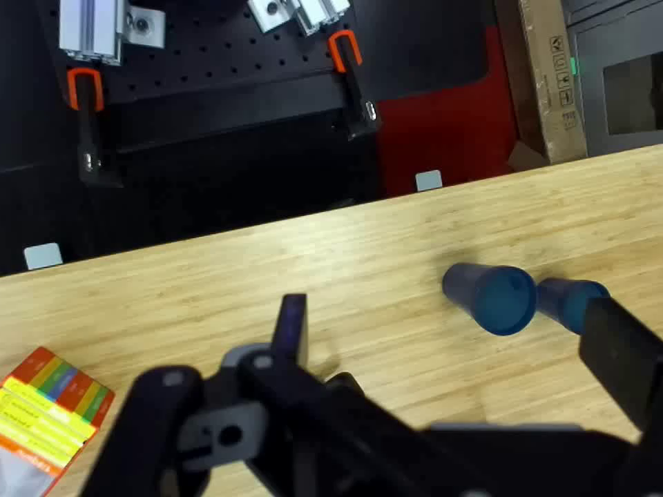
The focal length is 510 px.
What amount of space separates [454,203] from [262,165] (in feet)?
2.827

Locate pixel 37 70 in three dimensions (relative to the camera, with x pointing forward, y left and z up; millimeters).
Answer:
(560, 314, 191)

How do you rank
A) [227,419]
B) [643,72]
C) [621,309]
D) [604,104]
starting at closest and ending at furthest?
[227,419] < [621,309] < [643,72] < [604,104]

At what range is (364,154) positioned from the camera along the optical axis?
151.0 cm

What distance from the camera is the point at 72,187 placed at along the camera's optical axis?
136.8 cm

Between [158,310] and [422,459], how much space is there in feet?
1.960

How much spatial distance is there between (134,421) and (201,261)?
1.804 ft

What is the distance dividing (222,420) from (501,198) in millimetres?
660

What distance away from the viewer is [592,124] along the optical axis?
1479 millimetres

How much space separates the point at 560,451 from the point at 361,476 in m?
0.037

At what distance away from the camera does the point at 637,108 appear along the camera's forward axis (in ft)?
4.391

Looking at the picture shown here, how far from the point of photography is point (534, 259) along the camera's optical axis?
73.0 cm

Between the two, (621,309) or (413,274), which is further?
(413,274)

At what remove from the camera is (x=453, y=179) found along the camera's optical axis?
1.580 meters

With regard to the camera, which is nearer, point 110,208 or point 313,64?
point 313,64

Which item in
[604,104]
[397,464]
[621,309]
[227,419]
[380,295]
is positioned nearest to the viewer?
[397,464]

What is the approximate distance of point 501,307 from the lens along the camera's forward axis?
0.607 m

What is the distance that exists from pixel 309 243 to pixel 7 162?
344 millimetres

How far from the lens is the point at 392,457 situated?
3.13 inches

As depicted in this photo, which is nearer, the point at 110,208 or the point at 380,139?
the point at 110,208

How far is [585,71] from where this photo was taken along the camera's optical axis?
4.799 feet

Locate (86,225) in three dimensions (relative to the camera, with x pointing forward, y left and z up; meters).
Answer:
(1.388, 0.653, 0.062)

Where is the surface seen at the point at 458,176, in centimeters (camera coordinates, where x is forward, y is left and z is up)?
(158.1, -40.0, 22.8)
